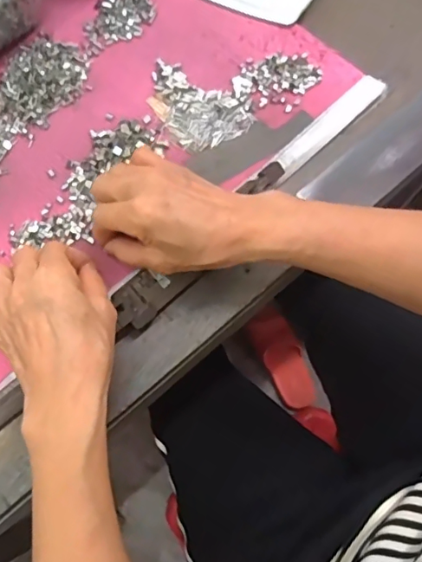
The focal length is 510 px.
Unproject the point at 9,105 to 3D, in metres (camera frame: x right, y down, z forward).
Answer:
(-0.181, -0.157, 0.439)

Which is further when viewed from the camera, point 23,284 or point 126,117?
point 126,117

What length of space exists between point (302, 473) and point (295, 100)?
0.37m

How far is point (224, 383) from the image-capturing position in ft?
2.07

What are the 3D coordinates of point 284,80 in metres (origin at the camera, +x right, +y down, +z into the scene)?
(0.061, -0.175, 0.461)

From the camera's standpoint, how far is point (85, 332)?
0.30 metres

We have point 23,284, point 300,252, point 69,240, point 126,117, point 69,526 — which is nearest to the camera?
point 69,526

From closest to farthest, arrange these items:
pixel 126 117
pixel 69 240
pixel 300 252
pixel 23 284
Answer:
pixel 23 284
pixel 300 252
pixel 69 240
pixel 126 117

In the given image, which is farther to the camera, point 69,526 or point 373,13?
point 373,13

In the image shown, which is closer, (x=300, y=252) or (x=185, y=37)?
(x=300, y=252)

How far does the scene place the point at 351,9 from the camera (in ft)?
1.65

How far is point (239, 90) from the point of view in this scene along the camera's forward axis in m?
0.46

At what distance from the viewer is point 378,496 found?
46.8cm

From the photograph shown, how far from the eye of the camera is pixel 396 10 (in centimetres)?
50.8

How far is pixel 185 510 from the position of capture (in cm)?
55.7

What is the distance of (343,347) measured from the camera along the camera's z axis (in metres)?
0.60

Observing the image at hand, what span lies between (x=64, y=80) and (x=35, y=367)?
11.10 inches

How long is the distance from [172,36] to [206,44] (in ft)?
0.11

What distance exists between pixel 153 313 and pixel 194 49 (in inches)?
10.05

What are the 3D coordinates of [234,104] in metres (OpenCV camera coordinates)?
(0.018, -0.154, 0.453)

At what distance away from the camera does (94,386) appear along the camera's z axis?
0.970ft

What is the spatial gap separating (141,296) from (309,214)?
13.5 centimetres

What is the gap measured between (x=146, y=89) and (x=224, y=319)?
221 mm
